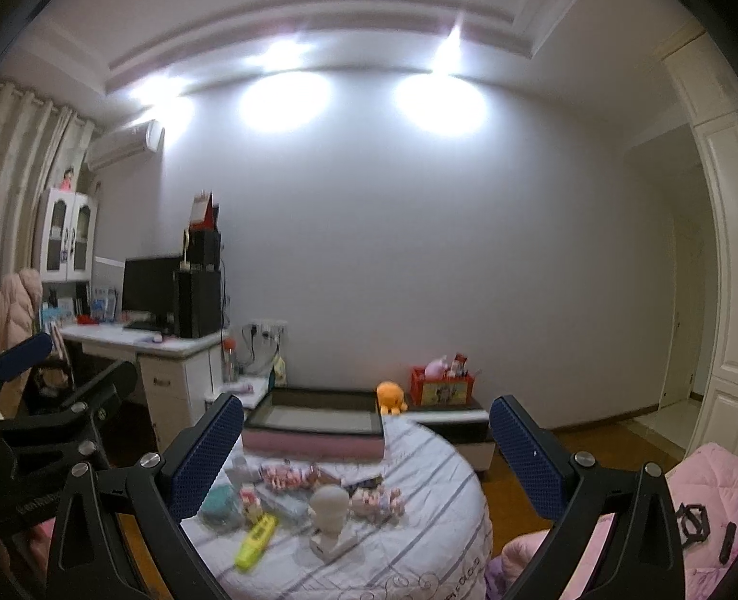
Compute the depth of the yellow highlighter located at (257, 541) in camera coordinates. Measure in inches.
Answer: 9.8
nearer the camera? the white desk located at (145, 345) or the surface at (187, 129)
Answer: white desk located at (145, 345)
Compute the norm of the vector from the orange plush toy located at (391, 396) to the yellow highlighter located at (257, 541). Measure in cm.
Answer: 116.4
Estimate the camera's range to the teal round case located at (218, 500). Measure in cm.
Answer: 28.4
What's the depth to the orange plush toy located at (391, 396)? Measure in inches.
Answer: 54.1
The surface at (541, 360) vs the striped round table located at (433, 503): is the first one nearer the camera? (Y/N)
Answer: N
